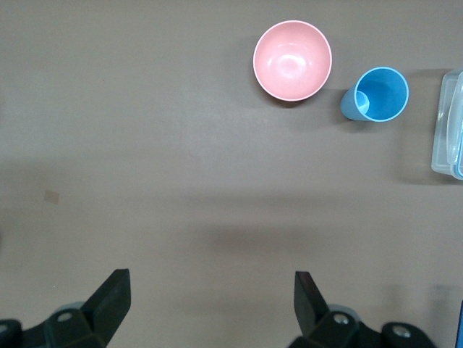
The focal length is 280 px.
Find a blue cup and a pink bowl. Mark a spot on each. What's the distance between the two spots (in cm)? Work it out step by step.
Blue cup: at (378, 97), depth ~ 50.5 cm
Pink bowl: at (293, 51), depth ~ 52.1 cm
Difference in the image plane ~ 17.7 cm
Depth difference = 52.1 - 50.5 = 1.6 cm
Straight-line distance = sqrt(difference in the image plane**2 + depth difference**2) = sqrt(17.7**2 + 1.6**2) = 17.8 cm
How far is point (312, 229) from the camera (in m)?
0.563
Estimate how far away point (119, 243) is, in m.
0.580
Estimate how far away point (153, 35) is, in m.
0.542
